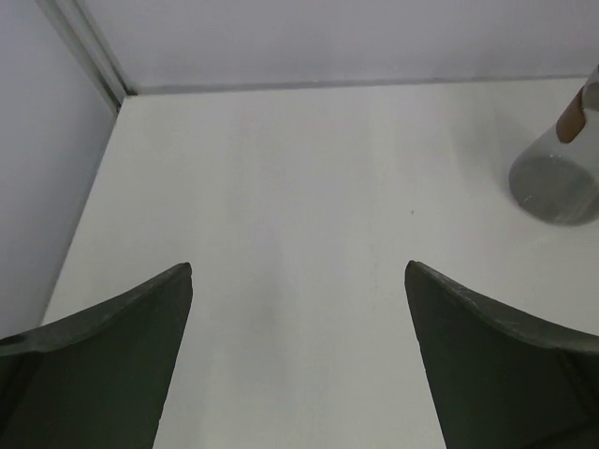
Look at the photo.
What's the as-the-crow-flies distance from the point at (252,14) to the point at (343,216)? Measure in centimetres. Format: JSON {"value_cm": 23.7}
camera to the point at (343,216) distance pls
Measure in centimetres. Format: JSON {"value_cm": 35.5}
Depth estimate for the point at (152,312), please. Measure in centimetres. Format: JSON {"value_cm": 11.0}
